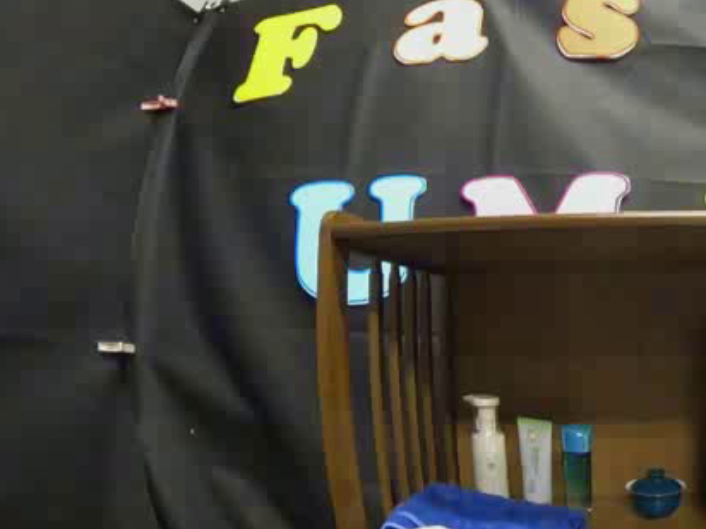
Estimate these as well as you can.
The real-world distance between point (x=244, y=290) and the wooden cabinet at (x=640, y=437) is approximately 0.93 m.
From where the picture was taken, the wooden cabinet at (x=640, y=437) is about 0.64 m away.
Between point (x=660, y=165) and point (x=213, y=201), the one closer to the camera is point (x=660, y=165).
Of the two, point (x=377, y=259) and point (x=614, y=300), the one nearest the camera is point (x=377, y=259).
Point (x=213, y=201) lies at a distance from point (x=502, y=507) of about 1.10 m.
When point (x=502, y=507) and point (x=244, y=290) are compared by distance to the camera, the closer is point (x=502, y=507).
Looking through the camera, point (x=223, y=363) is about 1.32 m away.
